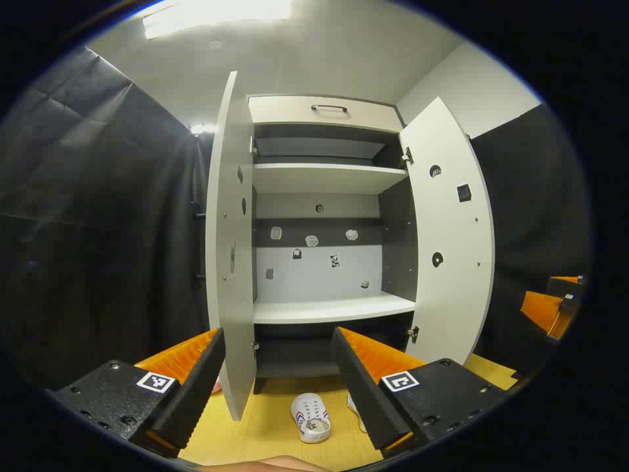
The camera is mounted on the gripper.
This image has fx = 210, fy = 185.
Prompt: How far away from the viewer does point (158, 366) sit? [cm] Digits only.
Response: 6.7

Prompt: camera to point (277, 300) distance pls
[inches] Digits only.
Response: 28.3

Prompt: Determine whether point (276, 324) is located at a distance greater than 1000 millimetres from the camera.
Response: no

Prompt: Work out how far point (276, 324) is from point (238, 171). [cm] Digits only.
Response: 58.7

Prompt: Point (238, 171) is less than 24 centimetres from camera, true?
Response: no

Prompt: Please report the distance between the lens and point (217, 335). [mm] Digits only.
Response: 127

